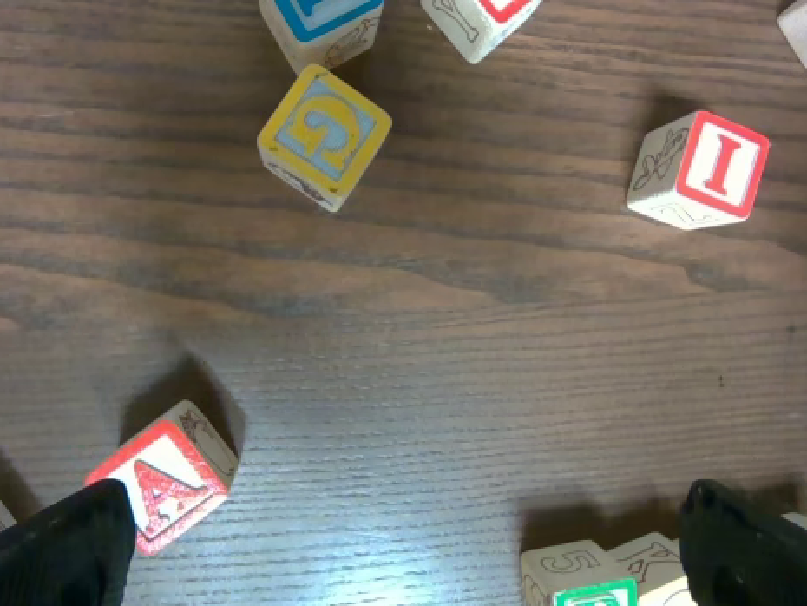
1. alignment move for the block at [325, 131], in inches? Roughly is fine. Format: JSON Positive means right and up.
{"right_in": -1, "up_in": 2}
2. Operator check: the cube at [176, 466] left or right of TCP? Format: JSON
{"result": "left"}
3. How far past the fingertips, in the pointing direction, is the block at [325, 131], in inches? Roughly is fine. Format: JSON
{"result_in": 4}
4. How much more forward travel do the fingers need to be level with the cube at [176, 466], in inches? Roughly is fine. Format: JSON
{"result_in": 2}
